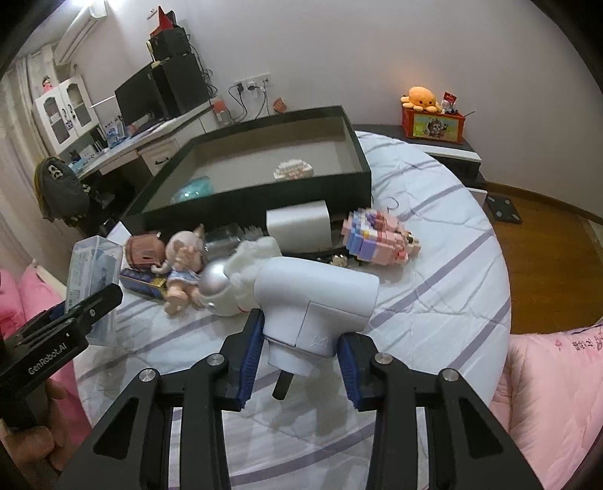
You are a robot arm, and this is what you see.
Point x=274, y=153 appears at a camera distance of 34.3cm.
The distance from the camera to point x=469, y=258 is 15.6cm.
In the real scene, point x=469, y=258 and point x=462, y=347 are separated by 8.0cm, point to point.
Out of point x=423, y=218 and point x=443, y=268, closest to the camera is point x=443, y=268.
